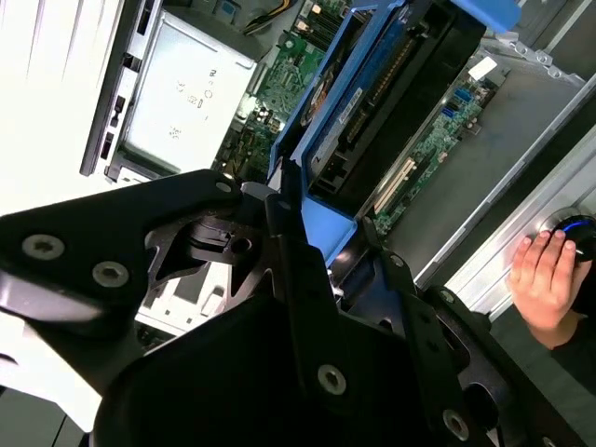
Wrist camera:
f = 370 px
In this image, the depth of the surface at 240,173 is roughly 0.49 metres.
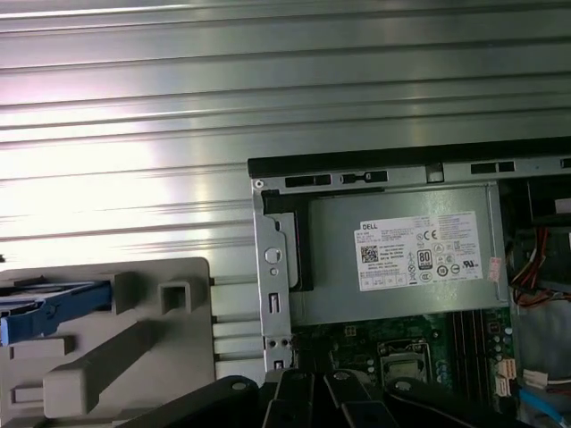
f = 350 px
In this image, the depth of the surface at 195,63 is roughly 0.38 metres.
